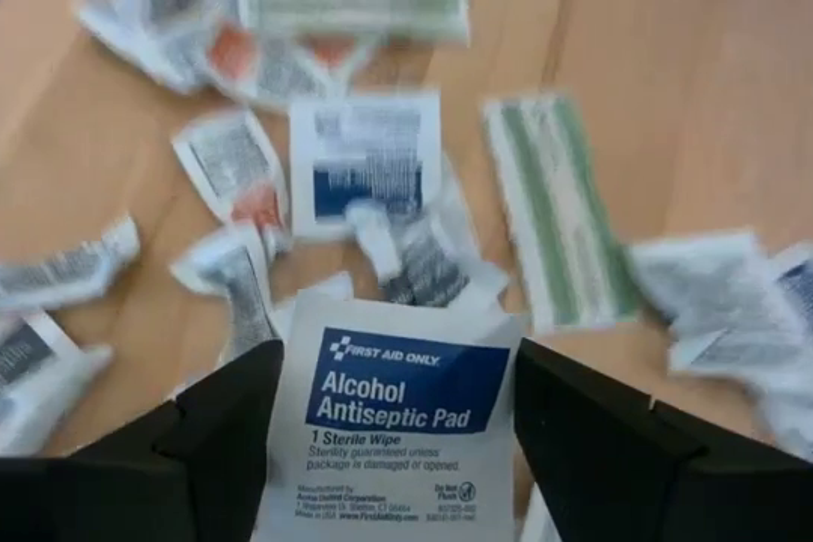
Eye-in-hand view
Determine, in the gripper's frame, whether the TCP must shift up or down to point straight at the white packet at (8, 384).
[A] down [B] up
[A] down
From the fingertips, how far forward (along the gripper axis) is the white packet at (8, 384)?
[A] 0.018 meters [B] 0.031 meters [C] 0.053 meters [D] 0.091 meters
[B] 0.031 meters
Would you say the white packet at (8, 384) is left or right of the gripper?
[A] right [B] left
[B] left
